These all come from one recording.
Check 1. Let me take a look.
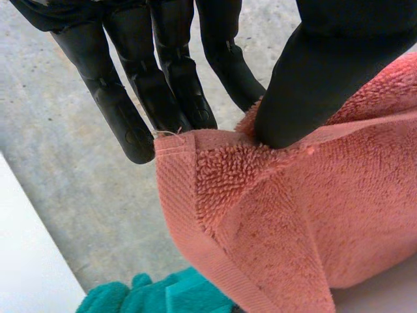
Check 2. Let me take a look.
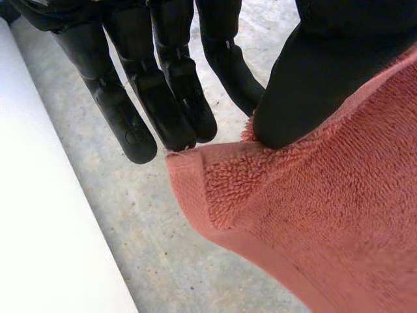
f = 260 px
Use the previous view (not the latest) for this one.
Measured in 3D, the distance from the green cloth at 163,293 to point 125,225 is 0.267 m.
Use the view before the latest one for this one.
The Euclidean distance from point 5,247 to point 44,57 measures 0.415 m.
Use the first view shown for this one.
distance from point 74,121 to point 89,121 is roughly 0.035 m
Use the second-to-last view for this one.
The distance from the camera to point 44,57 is 0.585 m.
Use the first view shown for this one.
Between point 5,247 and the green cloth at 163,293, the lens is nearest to the green cloth at 163,293.
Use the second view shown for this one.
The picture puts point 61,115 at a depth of 0.803 m.
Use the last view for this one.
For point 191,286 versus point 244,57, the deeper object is point 244,57.
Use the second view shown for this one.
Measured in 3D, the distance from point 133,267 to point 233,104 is 0.461 m.
